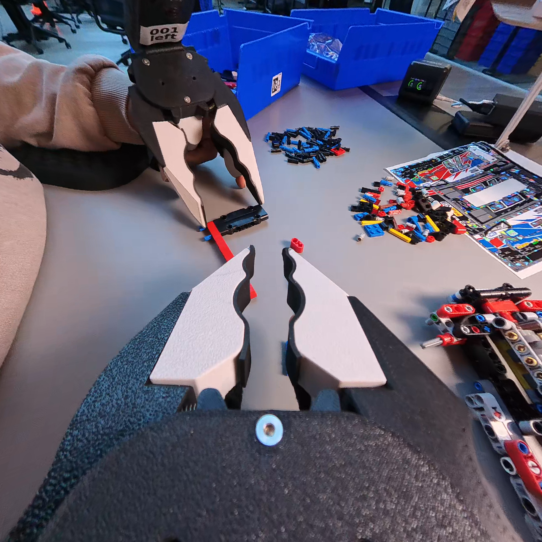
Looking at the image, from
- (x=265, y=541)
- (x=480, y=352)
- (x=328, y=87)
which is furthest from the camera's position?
(x=328, y=87)

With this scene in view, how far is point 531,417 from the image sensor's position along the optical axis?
0.455 ft

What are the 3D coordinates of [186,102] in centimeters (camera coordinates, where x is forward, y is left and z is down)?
(21.4, 8.0, -15.9)

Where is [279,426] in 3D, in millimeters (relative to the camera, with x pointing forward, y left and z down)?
(51, -2, 35)

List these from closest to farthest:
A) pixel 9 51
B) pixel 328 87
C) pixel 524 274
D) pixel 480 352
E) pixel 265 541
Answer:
pixel 265 541 → pixel 480 352 → pixel 524 274 → pixel 9 51 → pixel 328 87

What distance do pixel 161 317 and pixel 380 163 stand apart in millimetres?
369

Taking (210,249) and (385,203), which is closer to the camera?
(210,249)

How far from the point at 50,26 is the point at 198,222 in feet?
18.661

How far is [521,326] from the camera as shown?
0.159m

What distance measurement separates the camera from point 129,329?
6.96 inches

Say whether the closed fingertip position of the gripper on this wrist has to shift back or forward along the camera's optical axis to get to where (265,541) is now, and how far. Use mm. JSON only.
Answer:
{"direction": "back", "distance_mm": 116}

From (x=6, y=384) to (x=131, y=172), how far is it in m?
0.242

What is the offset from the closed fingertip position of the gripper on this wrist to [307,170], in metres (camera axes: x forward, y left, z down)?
(0.168, -0.051, -0.128)

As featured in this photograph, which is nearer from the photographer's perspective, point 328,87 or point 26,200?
point 26,200

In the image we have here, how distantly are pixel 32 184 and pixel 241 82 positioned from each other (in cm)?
29.8

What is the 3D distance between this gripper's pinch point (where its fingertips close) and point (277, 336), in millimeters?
70

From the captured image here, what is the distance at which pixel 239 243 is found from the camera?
0.234 metres

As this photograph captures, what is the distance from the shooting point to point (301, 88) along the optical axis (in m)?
0.518

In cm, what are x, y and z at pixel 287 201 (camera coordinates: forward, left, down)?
(27.8, -2.1, -8.5)

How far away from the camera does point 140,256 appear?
0.220 m

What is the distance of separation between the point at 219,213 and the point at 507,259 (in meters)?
0.308

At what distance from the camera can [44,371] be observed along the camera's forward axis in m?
0.157

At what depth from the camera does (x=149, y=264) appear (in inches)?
8.42

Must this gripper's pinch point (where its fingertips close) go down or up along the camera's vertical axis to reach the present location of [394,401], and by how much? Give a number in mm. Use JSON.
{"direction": "down", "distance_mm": 48}

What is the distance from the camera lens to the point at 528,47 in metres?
3.002

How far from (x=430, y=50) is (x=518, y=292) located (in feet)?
19.169
